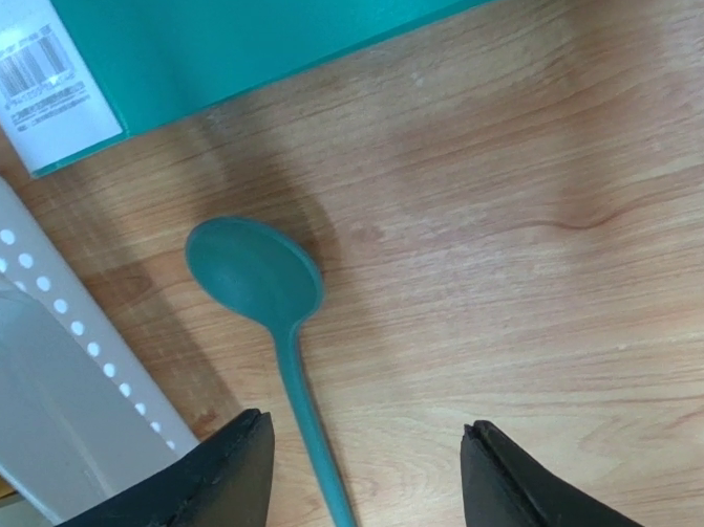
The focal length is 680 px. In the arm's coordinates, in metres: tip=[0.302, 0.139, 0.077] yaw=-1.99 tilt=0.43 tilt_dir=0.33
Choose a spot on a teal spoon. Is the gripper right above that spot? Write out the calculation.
Teal spoon: at (253, 268)
Going straight down, the gripper lands at: (432, 293)
Error right in the picture ≈ -0.050 m
Error up in the picture ≈ 0.009 m
Picture right, in the arm's axes = (cos(yaw), sin(yaw)) = (cos(-1.99), sin(-1.99)) = (-0.407, -0.913)
Picture up, in the arm's axes = (-sin(yaw), cos(yaw)) = (0.913, -0.407)
Move = error right × picture right + error up × picture up = -0.050 × (-0.407, -0.913) + 0.009 × (0.913, -0.407) = (0.029, 0.042) m
Goal = tip + move = (0.302, 0.139) + (0.029, 0.042) = (0.331, 0.181) m
Distance to move = √(0.029² + 0.042²) = 0.051 m
Lined up (within 0.02 m)? 0.051 ≥ 0.02, so no
